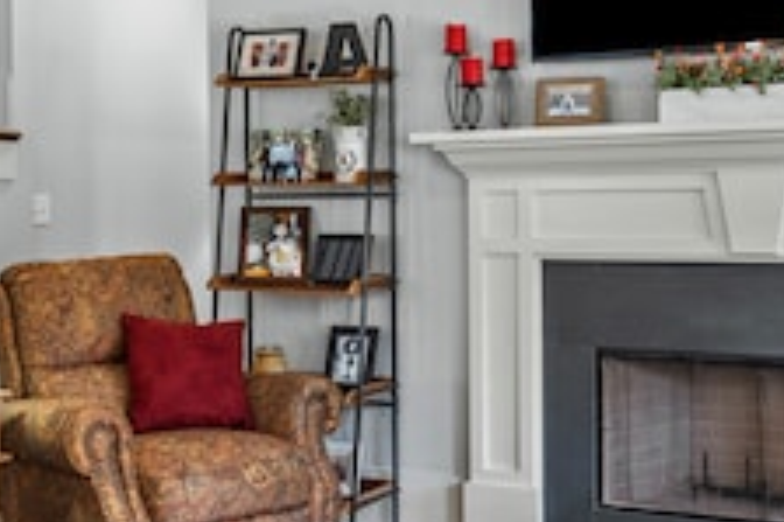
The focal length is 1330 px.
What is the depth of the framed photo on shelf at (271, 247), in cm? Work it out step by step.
Edges: (275, 205), (275, 280)
True size ≈ 26.3 cm
Apparent size = 280 − 205 = 75 px
Distance = focal length × true size / apparent size = 1330 × 26.3 / 75 = 466.4 cm
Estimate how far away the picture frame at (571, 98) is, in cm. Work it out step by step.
Edges: (534, 100), (607, 100)
True size ≈ 23.5 cm
Apparent size = 607 − 534 = 73 px
Distance = focal length × true size / apparent size = 1330 × 23.5 / 73 = 428.2 cm
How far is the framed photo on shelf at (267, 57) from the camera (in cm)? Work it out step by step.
Edges: (229, 54), (304, 54)
True size ≈ 27.2 cm
Apparent size = 304 − 229 = 75 px
Distance = focal length × true size / apparent size = 1330 × 27.2 / 75 = 482.3 cm
